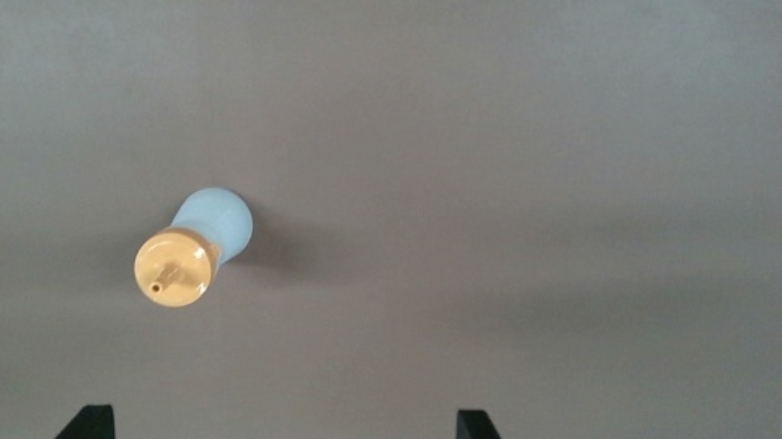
**Does the sauce bottle located at <191, 250> sit on the left-hand side of the gripper in this picture?**
yes

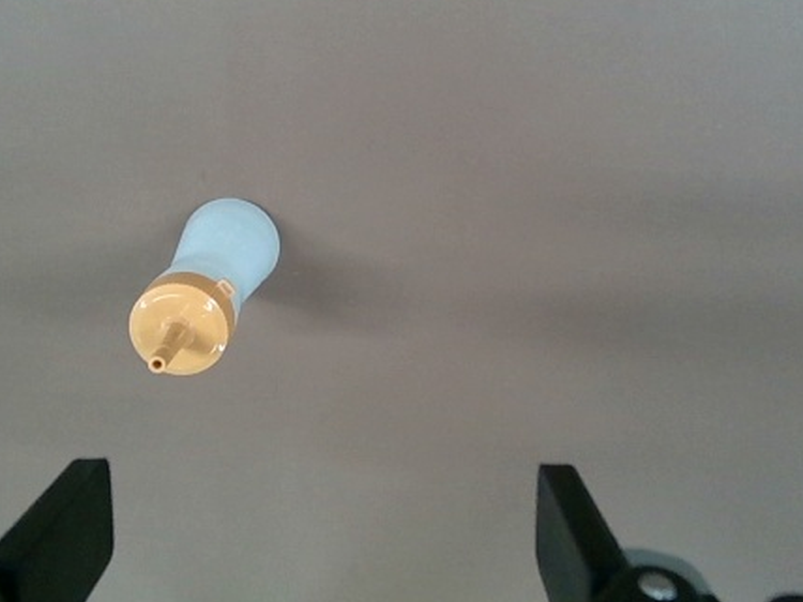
**Does the cap located at <182, 325> sit on the left-hand side of the gripper in this picture?**
yes

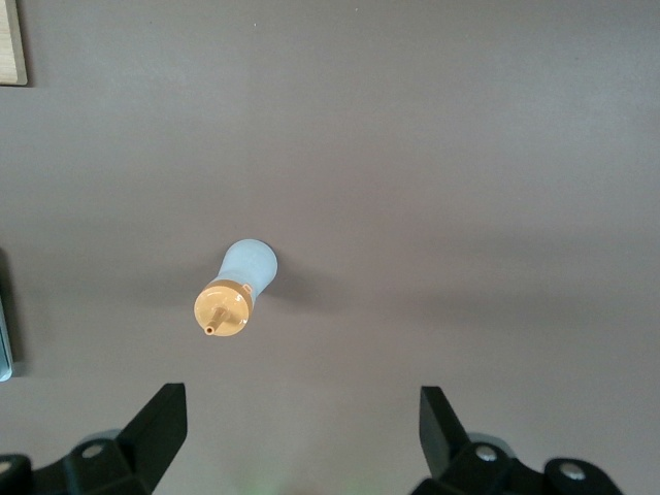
**Does the bottle located at <234, 289> sit on the left-hand side of the gripper in this picture?**
yes

